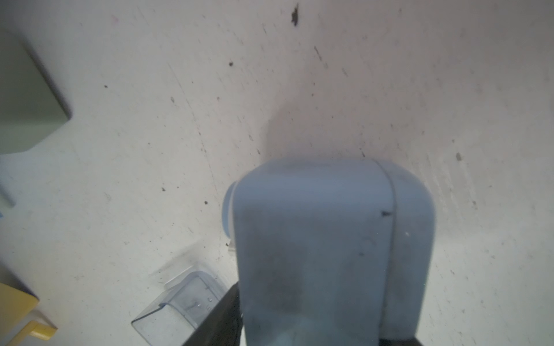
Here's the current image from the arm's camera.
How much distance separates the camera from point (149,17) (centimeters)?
9.7cm
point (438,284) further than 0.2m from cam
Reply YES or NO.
NO
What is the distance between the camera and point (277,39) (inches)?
3.5in
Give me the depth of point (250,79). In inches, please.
3.8in
